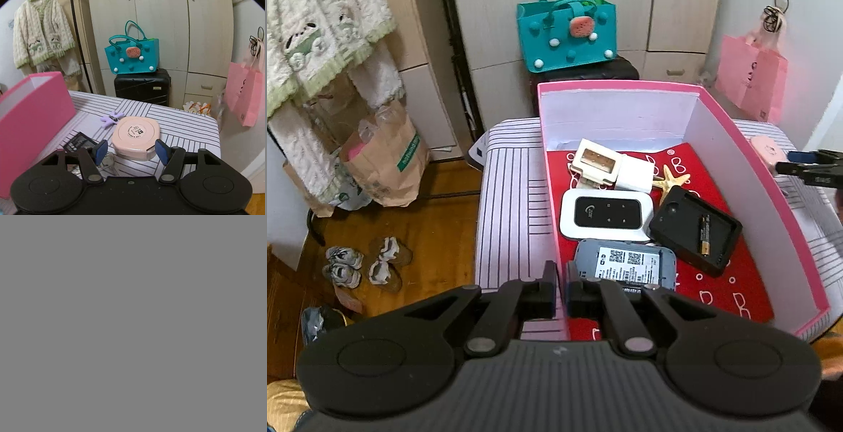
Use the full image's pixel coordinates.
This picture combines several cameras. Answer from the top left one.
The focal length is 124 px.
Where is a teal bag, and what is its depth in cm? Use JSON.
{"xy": [132, 55], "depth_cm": 64.8}
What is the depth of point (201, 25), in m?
0.550
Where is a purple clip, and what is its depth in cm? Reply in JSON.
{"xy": [111, 119], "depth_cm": 24.0}
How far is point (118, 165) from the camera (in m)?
0.175
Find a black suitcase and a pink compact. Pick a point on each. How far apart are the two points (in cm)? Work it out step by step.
Black suitcase: at (142, 86), depth ≈ 74.0 cm
Pink compact: at (136, 134), depth ≈ 18.5 cm
Offset in the image plane ≈ 20.9 cm
Depth offset = 74.0 - 18.5 = 55.5 cm
Straight-line distance = √(offset in the image plane² + depth offset²) = √(20.9² + 55.5²) = 59.3 cm
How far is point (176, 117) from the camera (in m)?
0.245
